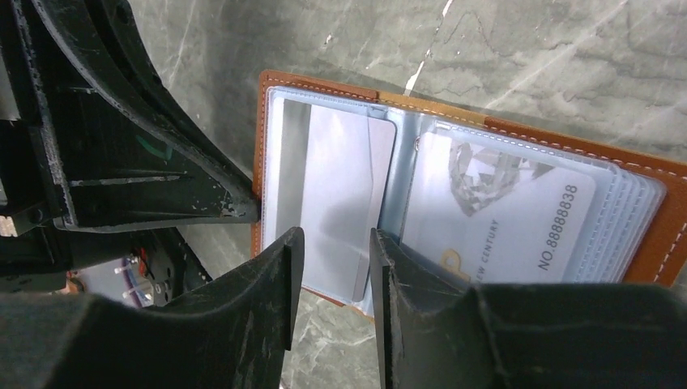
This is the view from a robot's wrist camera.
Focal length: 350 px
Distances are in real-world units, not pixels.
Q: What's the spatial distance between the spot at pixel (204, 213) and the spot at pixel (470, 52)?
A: I get 13.6 cm.
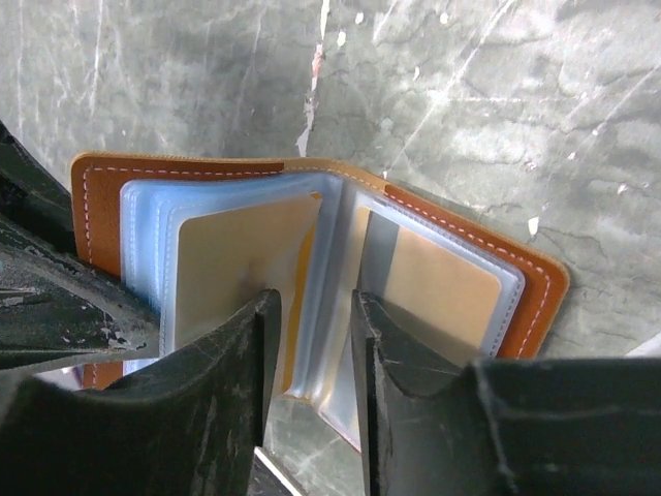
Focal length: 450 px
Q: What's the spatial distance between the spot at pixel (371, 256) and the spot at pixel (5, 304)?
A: I get 10.6 cm.
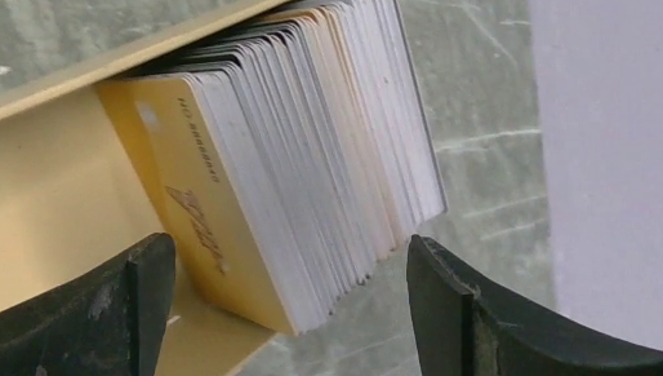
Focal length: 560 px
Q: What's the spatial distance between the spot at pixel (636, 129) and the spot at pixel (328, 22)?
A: I get 24.1 cm.
